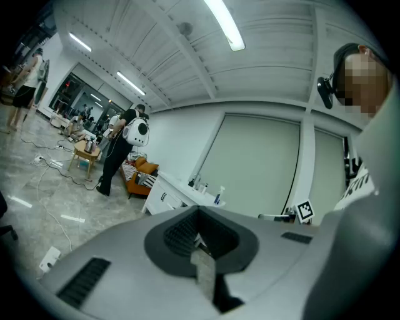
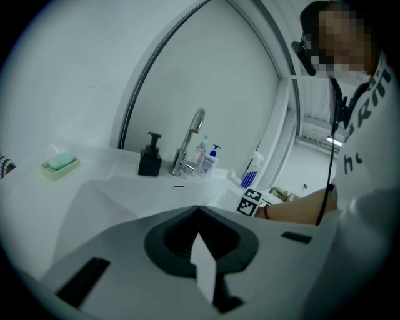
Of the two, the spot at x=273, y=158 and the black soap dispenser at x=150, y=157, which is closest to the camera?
The nearer one is the black soap dispenser at x=150, y=157.
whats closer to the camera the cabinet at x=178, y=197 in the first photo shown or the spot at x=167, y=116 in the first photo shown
The cabinet at x=178, y=197 in the first photo shown is in front.
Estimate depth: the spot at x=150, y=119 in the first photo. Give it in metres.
Roughly 4.09 m.
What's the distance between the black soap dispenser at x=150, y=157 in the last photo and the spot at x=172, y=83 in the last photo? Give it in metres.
Somewhere around 0.45 m.
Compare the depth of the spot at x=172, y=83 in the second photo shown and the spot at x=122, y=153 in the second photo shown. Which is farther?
The spot at x=172, y=83 in the second photo shown is deeper.
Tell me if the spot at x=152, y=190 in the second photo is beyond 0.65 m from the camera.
No.
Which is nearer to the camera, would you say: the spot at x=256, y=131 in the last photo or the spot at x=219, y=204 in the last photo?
Going with the spot at x=219, y=204 in the last photo.
